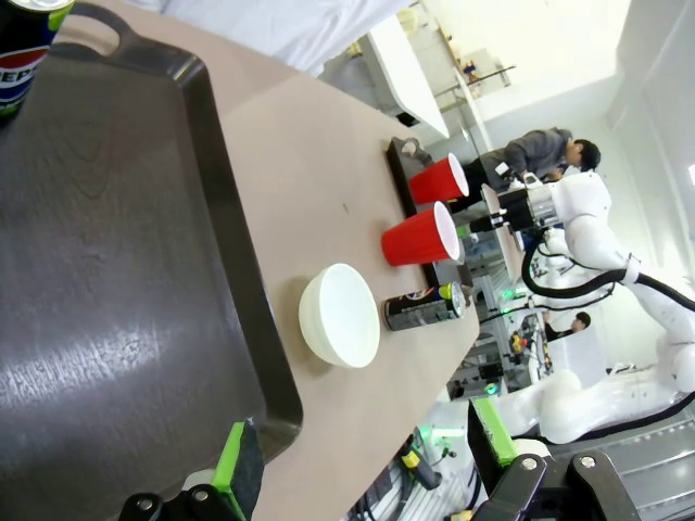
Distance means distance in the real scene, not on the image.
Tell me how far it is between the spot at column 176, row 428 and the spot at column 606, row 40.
~4.30 m

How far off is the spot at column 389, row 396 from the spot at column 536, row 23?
~3.76 m

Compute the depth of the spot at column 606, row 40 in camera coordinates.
~2.69 m

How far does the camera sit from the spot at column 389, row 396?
~0.53 m

